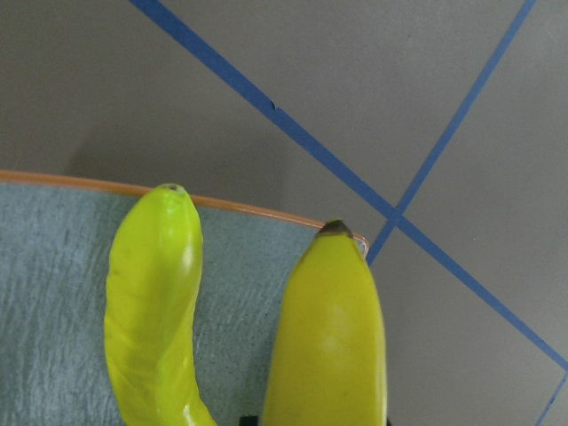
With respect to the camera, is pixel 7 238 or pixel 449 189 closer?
pixel 7 238

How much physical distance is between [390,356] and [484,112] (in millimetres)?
224

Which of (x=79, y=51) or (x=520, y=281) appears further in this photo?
(x=520, y=281)

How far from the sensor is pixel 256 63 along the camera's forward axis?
245mm

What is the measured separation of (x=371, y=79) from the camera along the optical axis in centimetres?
28.4

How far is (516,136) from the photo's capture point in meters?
0.369

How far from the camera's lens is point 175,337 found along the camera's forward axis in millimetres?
183

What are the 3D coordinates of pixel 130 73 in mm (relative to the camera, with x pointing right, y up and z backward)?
(-80, 74, -216)

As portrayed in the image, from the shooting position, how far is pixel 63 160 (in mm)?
212

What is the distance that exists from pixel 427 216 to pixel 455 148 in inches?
2.37

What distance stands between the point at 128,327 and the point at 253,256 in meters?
0.070

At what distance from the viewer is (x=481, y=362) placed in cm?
43.3

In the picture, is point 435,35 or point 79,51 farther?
point 435,35

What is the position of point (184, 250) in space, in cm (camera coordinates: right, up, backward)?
(-4.0, -1.4, -16.3)

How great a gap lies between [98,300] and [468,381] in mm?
392

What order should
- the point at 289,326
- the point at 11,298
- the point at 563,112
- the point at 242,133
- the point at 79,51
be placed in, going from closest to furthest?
the point at 289,326
the point at 11,298
the point at 79,51
the point at 242,133
the point at 563,112

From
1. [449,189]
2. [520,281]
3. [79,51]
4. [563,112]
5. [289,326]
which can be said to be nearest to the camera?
[289,326]

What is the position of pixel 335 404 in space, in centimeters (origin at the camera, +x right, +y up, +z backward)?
(1.6, -5.9, -12.9)

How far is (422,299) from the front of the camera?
1.198 feet

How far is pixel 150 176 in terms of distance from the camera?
9.20 inches

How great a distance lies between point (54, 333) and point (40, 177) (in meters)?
0.072

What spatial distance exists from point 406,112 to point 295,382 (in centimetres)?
23.1

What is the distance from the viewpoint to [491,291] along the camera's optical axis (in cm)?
40.9
